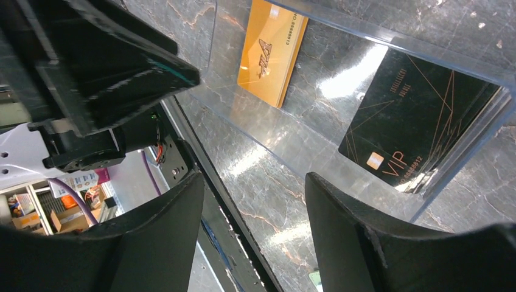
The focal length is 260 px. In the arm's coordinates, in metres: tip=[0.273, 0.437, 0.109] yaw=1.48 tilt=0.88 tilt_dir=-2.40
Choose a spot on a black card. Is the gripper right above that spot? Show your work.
Black card: pixel (420, 121)
Spot straight below the gripper: (335, 138)
Gap right in the image ≈ 0.061 m
Gap up in the image ≈ 0.027 m
Image right, in the arm's axes = (cos(yaw), sin(yaw)) = (cos(1.48), sin(1.48)) = (0.091, 0.996)
Image up, in the arm's axes = (-sin(yaw), cos(yaw)) = (-0.996, 0.091)
Move = gap right × image right + gap up × image up = 0.061 × (0.091, 0.996) + 0.027 × (-0.996, 0.091) = (-0.021, 0.063) m
Target = tip + move = (0.273, 0.437) + (-0.021, 0.063) = (0.252, 0.500) m
Distance to move = √((-0.021)² + 0.063²) = 0.066 m
Lined up (within 0.02 m)? 0.066 ≥ 0.02, so no
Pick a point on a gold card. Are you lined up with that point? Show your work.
Gold card: pixel (271, 52)
Spot straight below the gripper: (335, 138)
Gap right in the image ≈ -0.065 m
Gap up in the image ≈ 0.068 m
Image right, in the arm's axes = (cos(yaw), sin(yaw)) = (cos(1.48), sin(1.48)) = (0.091, 0.996)
Image up, in the arm's axes = (-sin(yaw), cos(yaw)) = (-0.996, 0.091)
Move = gap right × image right + gap up × image up = -0.065 × (0.091, 0.996) + 0.068 × (-0.996, 0.091) = (-0.074, -0.059) m
Target = tip + move = (0.273, 0.437) + (-0.074, -0.059) = (0.199, 0.378) m
Distance to move = √((-0.074)² + (-0.059)²) = 0.095 m
Lined up (within 0.02 m)? 0.095 ≥ 0.02, so no
